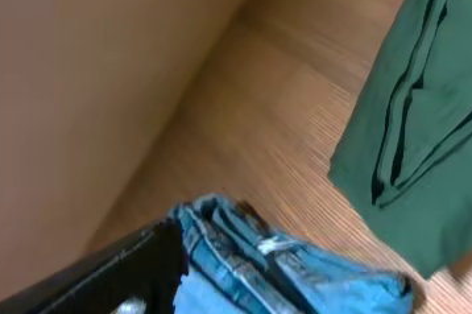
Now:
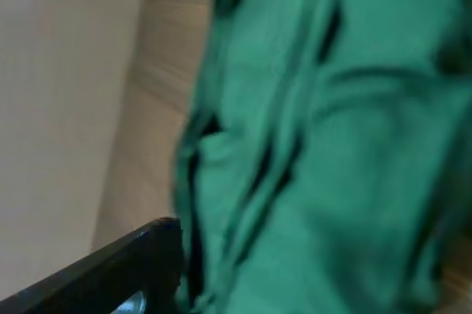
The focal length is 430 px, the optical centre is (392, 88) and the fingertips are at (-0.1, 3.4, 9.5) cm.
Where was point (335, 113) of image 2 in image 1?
out of view
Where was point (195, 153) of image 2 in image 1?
[409, 96]
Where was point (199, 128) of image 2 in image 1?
[411, 83]
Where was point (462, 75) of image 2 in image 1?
out of view
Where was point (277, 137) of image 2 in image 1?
out of view
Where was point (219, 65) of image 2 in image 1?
[428, 49]
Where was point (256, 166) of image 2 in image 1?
[466, 114]
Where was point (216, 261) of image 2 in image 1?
[420, 161]
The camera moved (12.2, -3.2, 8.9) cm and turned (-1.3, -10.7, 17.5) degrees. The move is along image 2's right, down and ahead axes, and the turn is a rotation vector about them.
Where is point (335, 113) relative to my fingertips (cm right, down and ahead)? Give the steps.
Match in image 1: out of view, so can't triangulate
Estimated depth ≈ 11.6 cm
Right of the camera = (x - centre x) · depth / focal length = (335 - 392) · 11.6 / 430 = -1.5 cm
Down from the camera = (y - centre y) · depth / focal length = (113 - 88) · 11.6 / 430 = 0.7 cm
Offset = (right, down, depth) - fingertips = (-1.5, 0.7, 11.6) - (-0.1, 3.4, 9.5) = (-1.4, -2.7, 2.1) cm
Between the fingers? no
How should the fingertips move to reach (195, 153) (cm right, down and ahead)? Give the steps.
Match in image 1: (409, 96)
Lens distortion: small
With the camera's turn undone = (409, 96) rotated by (1.3, 10.7, -17.5) degrees = (490, 68)
Shift in x = 490 - 195 = 295 px
Pixels from centre = 490 - 392 = 98 px
Depth = (focal length · move right - pixels from centre · move ahead) / shift = (430 · 12.2 - 98 · 8.9) / 295 = (5246 - 872.2) / 295 = 4373.8 / 295 = 14.8 cm
Right of the camera = (x - centre x) · depth / focal length = (195 - 392) · 14.8 / 430 = -6.8 cm
Down from the camera = (y - centre y) · depth / focal length = (153 - 88) · 14.8 / 430 = 2.2 cm
Offset = (right, down, depth) - fingertips = (-6.8, 2.2, 14.8) - (-0.1, 3.4, 9.5) = (-6.7, -1.2, 5.3) cm
Between the fingers? no
